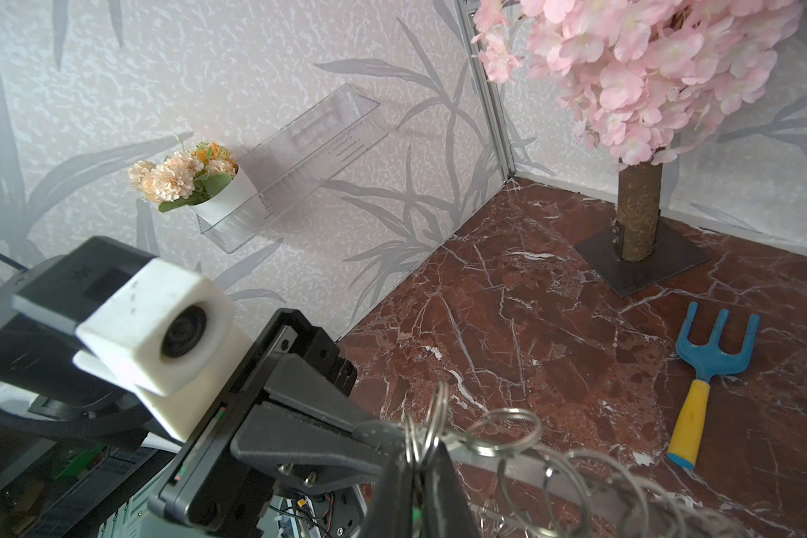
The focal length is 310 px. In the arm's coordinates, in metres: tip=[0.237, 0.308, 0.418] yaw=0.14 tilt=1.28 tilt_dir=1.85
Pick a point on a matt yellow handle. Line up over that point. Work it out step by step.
Matt yellow handle: at (691, 416)
Where the gripper would land: below the image
Gap right in the image ≈ 0.184 m
Gap up in the image ≈ 0.121 m
Image right, in the arm's axes = (cos(yaw), sin(yaw)) = (cos(0.14), sin(0.14)) = (0.990, 0.140)
Image up, in the arm's axes = (-sin(yaw), cos(yaw)) = (-0.140, 0.990)
Move = gap right · image right + gap up · image up = 0.184 · (0.990, 0.140) + 0.121 · (-0.140, 0.990) = (0.165, 0.146) m
Target = tip + move = (0.237, 0.308) + (0.165, 0.146) = (0.402, 0.454) m
Length of the move = √(0.165² + 0.146²) = 0.220 m
Lined up before moving (within 0.02 m)? 0.220 ≥ 0.02, so no
